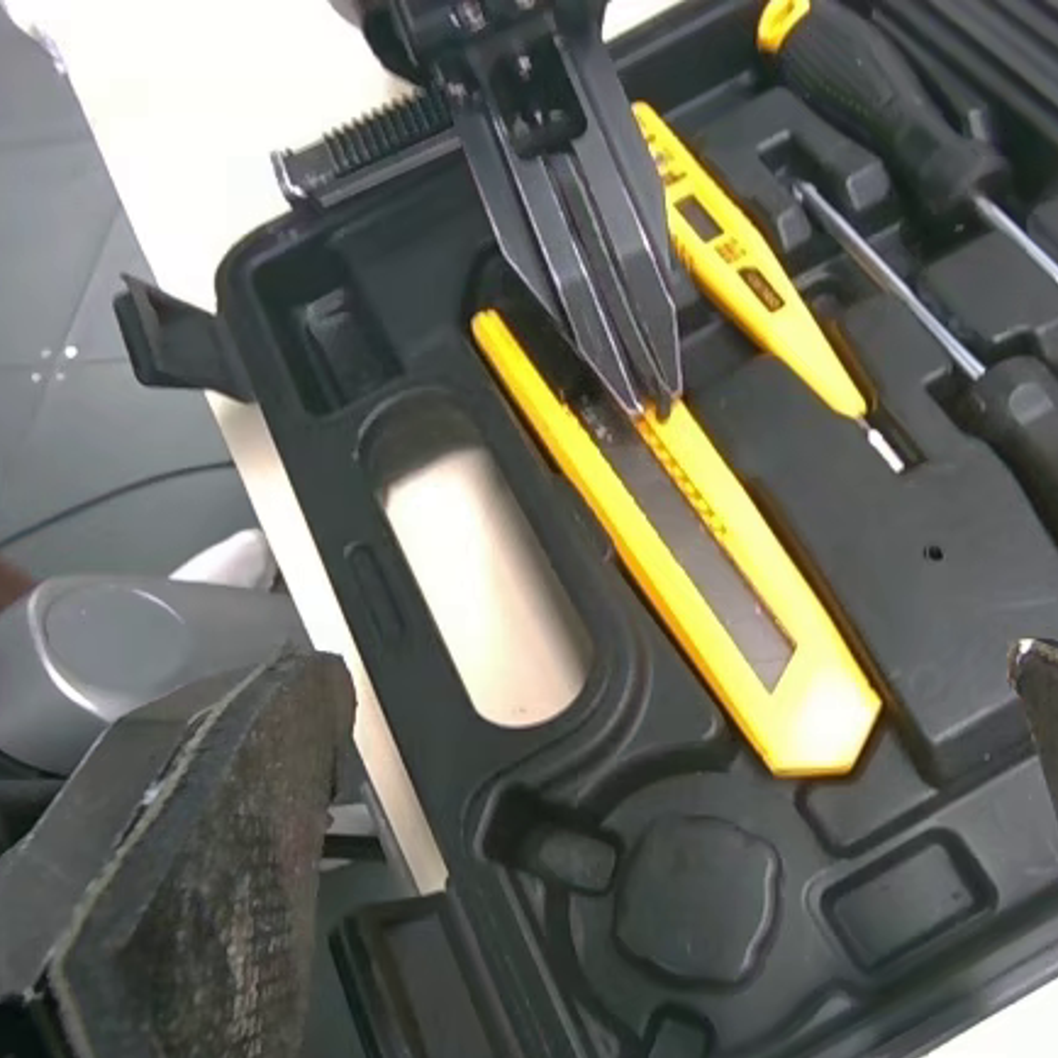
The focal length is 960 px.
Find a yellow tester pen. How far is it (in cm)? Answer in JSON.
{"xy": [756, 249], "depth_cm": 21.1}
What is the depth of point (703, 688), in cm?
17.4
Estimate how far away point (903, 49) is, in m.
0.22
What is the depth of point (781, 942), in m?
0.15
